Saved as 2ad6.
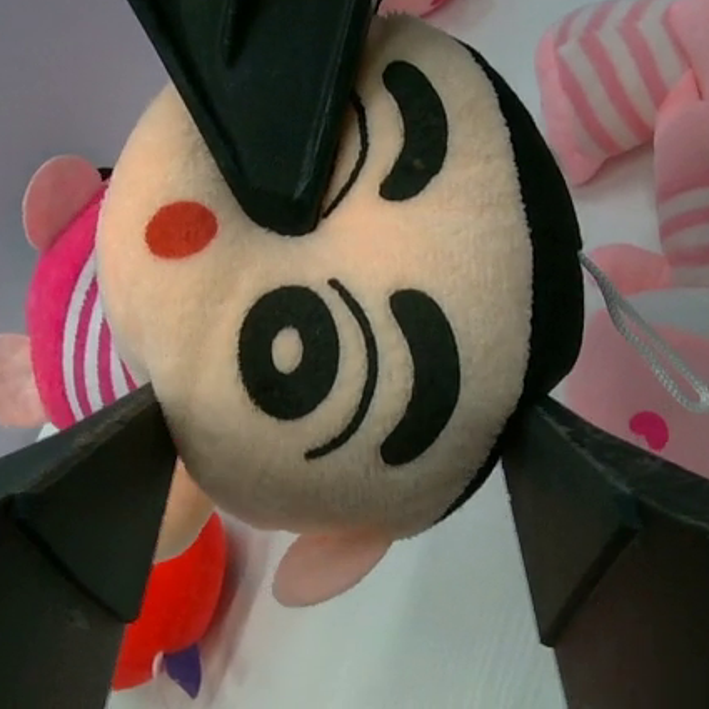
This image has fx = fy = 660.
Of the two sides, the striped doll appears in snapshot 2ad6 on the left.
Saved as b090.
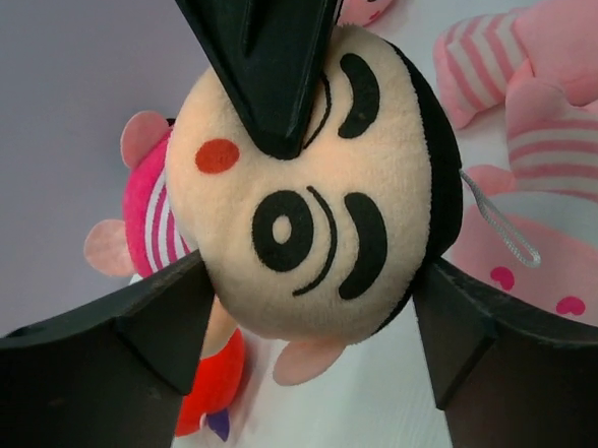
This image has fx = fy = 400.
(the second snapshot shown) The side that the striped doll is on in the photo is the left.
